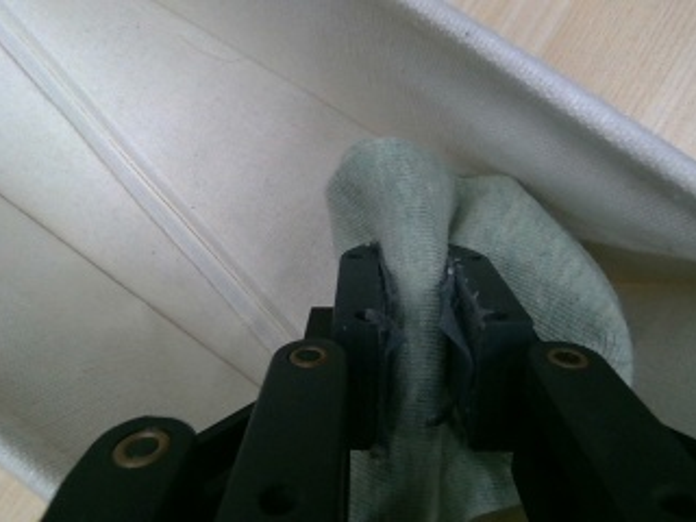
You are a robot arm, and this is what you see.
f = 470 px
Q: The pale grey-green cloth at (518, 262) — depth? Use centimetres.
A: roughly 11.0cm
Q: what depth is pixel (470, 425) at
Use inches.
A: roughly 3.2in
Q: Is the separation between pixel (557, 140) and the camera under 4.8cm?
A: nope
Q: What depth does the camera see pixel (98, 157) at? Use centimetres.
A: roughly 18.2cm
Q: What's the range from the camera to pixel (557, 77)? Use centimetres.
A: roughly 7.1cm
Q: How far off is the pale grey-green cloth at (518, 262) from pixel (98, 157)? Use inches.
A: roughly 6.2in
